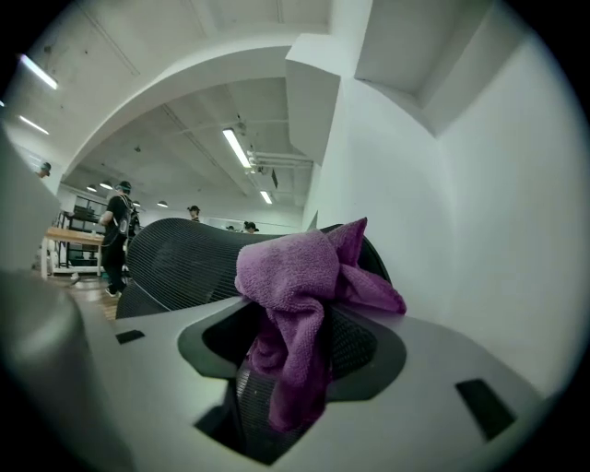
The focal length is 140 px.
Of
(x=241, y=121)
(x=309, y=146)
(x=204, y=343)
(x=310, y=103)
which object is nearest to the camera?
(x=204, y=343)

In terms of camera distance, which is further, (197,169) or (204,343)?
(197,169)

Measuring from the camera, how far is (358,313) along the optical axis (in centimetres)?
6.6

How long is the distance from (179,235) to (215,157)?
4.178 m

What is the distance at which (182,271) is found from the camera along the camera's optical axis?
0.567 feet

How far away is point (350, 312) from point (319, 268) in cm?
3.1

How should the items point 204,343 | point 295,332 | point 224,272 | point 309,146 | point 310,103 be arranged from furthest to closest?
point 309,146 → point 310,103 → point 224,272 → point 295,332 → point 204,343

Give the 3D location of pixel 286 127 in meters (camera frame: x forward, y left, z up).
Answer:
(2.210, 0.126, 1.922)

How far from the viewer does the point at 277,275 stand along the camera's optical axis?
0.269 ft

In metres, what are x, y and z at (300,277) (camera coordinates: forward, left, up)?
(0.077, -0.004, -0.027)

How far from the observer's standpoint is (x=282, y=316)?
0.076m

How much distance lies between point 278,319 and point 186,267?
0.182 meters

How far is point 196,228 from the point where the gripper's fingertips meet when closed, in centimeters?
21.6

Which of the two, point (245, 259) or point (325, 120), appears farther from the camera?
point (325, 120)

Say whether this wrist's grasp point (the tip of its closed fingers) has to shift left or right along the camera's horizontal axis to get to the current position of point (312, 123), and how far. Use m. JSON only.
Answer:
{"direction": "right", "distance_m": 0.080}

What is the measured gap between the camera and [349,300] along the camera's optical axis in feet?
0.274

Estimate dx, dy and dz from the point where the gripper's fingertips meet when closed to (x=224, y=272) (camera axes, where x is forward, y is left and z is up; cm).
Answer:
(7.2, 8.9, -0.4)

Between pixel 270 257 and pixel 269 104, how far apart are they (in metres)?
2.653

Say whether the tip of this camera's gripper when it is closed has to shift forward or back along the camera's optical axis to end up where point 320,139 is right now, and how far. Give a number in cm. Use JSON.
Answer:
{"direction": "forward", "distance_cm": 36.6}

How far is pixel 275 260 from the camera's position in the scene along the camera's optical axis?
0.088m

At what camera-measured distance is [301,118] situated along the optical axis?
0.446m

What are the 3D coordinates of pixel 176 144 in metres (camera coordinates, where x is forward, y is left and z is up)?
(2.532, 2.943, 2.213)

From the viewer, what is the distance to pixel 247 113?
6.357ft

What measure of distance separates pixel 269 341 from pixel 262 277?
0.053 metres

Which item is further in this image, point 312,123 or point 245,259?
point 312,123

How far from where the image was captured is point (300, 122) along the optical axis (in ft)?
1.531
